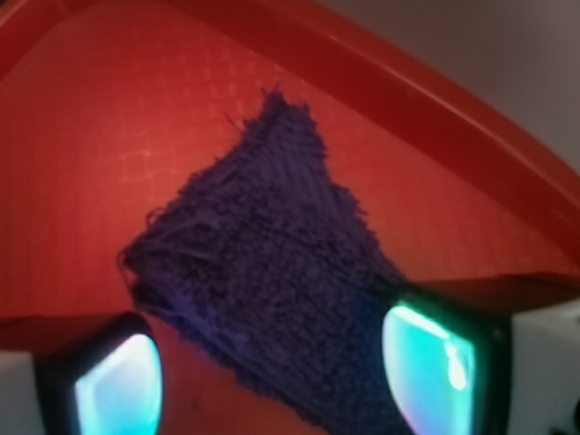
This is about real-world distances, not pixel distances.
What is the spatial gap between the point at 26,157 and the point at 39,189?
1.4cm

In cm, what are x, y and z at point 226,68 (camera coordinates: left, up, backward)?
(2.4, 5.6, -11.2)

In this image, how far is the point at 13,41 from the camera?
3.92 inches

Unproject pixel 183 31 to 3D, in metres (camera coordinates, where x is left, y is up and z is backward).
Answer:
(0.041, 0.073, -0.114)

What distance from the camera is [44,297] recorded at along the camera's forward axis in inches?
3.38

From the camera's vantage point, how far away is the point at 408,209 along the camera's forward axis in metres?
0.102

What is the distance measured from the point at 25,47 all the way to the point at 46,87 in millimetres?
23

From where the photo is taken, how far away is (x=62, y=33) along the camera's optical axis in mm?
109

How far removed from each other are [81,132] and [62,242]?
0.127 feet

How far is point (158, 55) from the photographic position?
11.0 centimetres

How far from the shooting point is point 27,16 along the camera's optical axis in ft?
0.327

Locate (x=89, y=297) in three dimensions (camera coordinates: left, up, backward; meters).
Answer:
(0.061, -0.024, -0.087)

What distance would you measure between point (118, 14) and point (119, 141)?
2.27 inches

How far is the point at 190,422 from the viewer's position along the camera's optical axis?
8.1cm

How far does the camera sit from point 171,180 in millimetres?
98

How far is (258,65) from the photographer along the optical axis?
0.372 ft

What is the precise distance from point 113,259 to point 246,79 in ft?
0.256

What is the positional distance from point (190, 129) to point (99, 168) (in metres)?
0.033
